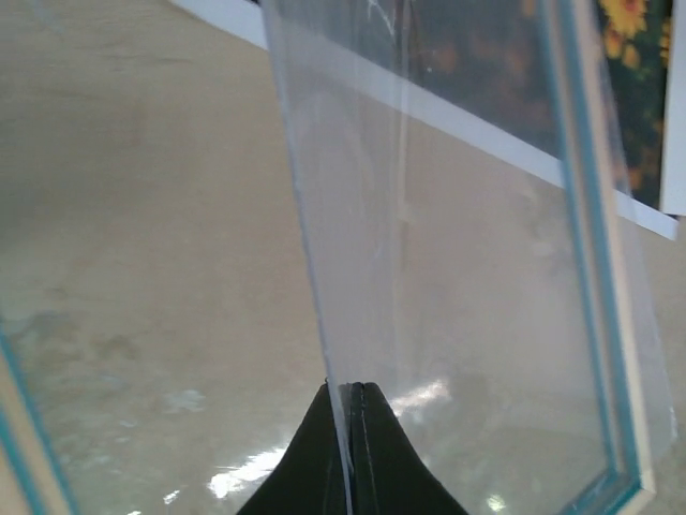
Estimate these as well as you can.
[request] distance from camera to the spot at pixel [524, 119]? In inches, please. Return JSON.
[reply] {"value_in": 9.8}
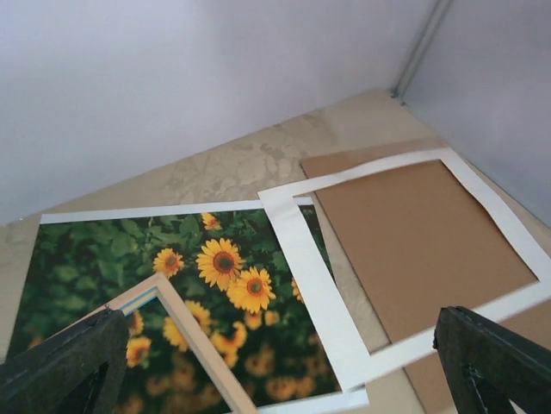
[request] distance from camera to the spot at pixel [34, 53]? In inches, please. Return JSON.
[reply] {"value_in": 12.9}
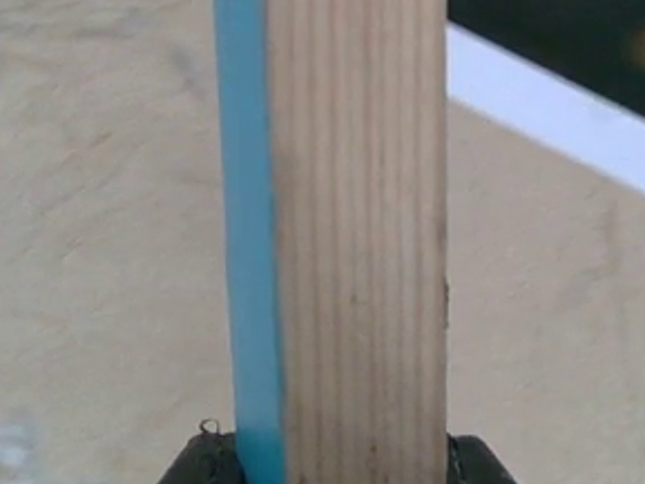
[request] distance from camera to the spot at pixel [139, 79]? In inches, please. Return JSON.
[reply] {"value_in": 8.2}
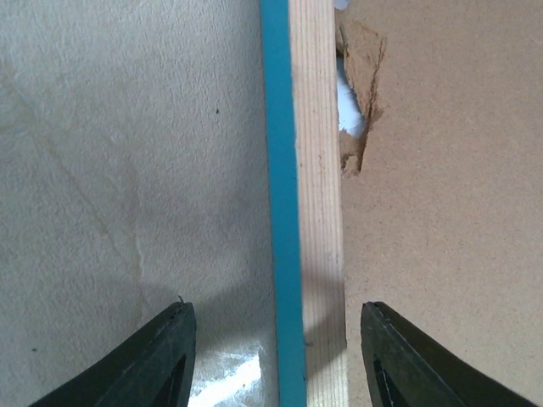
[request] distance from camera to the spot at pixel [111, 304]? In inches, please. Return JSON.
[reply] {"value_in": 3.6}
